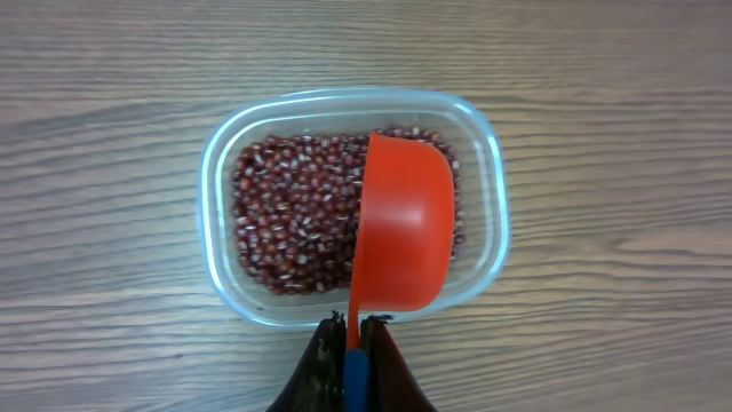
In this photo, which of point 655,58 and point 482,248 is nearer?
point 482,248

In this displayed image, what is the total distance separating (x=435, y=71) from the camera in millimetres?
277

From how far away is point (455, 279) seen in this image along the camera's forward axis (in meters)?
0.205

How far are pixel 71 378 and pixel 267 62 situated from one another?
234 mm

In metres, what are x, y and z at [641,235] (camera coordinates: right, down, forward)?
(0.228, 0.025, 0.302)

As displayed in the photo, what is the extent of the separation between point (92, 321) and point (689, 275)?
1.468 ft

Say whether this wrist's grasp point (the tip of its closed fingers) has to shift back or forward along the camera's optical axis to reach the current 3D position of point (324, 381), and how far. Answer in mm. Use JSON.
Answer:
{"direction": "back", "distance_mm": 32}

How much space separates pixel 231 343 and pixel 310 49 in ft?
0.678

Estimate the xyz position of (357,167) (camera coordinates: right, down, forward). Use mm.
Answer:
(-3, -22, 221)

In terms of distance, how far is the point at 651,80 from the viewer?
312mm

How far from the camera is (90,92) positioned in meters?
0.235

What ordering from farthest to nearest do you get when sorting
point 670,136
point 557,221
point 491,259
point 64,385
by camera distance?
point 670,136, point 557,221, point 64,385, point 491,259

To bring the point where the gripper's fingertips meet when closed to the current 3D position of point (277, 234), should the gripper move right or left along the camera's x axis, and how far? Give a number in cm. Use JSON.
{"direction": "left", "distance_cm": 4.7}

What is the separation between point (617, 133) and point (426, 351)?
23.5 cm

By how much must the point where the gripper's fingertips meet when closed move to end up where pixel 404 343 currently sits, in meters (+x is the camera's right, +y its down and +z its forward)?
(0.029, 0.064, 0.167)

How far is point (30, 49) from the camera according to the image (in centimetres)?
23.0

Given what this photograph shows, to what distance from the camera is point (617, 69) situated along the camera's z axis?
12.06 inches

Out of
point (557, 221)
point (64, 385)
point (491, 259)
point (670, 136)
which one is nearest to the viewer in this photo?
point (491, 259)

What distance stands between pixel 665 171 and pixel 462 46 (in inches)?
7.96

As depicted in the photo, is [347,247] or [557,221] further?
[557,221]

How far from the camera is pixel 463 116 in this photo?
20.2 cm

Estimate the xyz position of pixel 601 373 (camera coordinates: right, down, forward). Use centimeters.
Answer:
(18.6, 13.2, 28.8)

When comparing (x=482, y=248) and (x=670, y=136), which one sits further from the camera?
(x=670, y=136)

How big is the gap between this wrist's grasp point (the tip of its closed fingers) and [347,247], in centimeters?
12.3

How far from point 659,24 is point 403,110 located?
0.279 m

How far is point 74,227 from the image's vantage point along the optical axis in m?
0.229

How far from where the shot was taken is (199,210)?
0.174m
